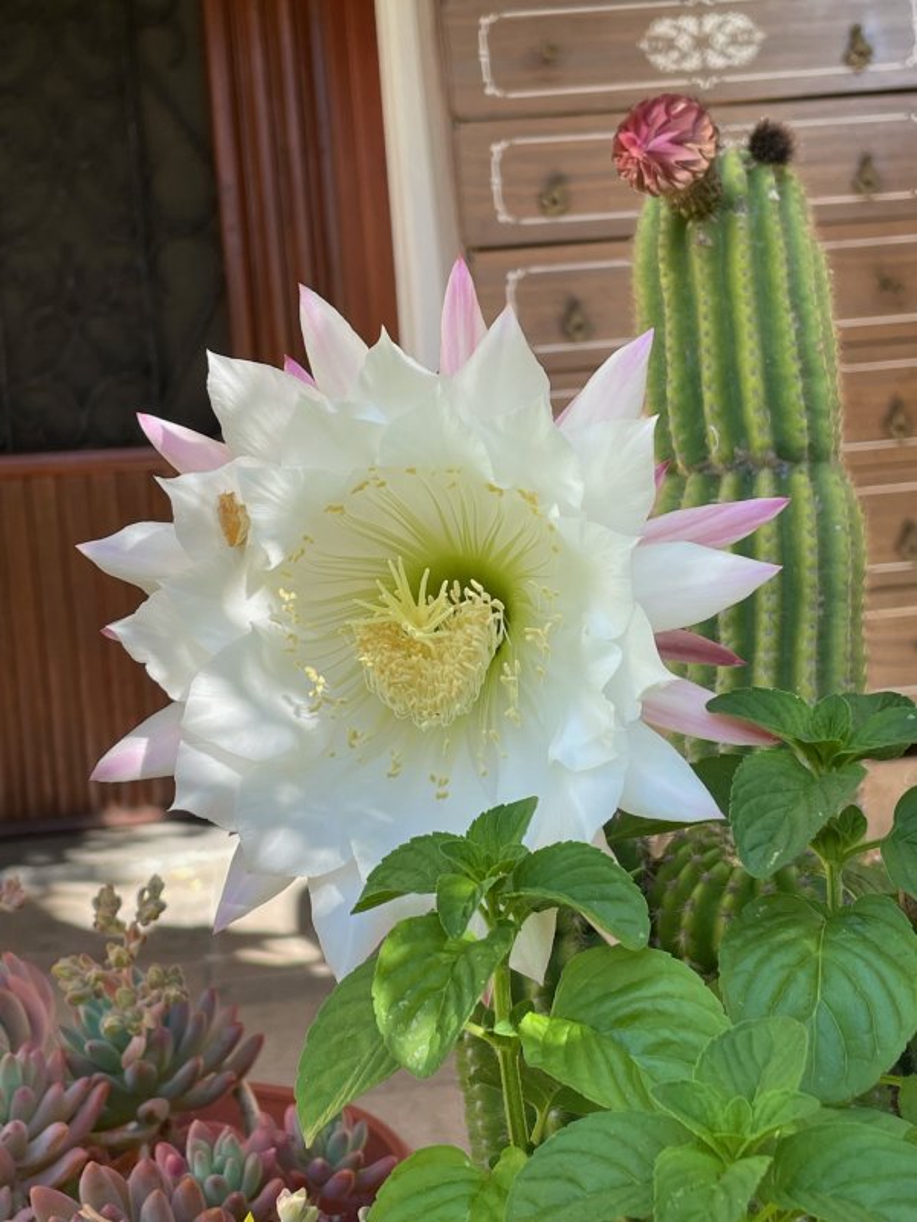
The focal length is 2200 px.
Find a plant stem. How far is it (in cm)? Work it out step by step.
Location: (509, 1065)
Opposite edges: (500, 964), (520, 1149)
Apparent span = √((520 - 500)² + (1149 - 964)²) = 186 px
Actual span ≈ 3.7 cm
Depth = focal length · actual span / apparent span = 2200 · 3.7 / 186 = 43.8 cm
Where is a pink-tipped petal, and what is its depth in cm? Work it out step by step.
Location: (714, 521)
Opposite edges: (644, 535), (787, 503)
Apparent span = √((787 - 644)² + (535 - 503)²) = 147 px
Actual span ≈ 3.0 cm
Depth = focal length · actual span / apparent span = 2200 · 3.0 / 147 = 44.9 cm
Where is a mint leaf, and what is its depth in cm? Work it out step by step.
Location: (341, 1056)
Opposite edges: (309, 1141), (372, 960)
Apparent span = √((372 - 309)² + (1141 - 960)²) = 192 px
Actual span ≈ 3.8 cm
Depth = focal length · actual span / apparent span = 2200 · 3.8 / 192 = 43.5 cm
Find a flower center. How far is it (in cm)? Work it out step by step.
Location: (428, 646)
Opposite edges: (404, 717), (453, 582)
Apparent span = √((453 - 404)² + (717 - 582)²) = 144 px
Actual span ≈ 3.2 cm
Depth = focal length · actual span / apparent span = 2200 · 3.2 / 144 = 48.9 cm
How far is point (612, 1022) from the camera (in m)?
0.425
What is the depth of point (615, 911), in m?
0.408
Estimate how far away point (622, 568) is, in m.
0.436
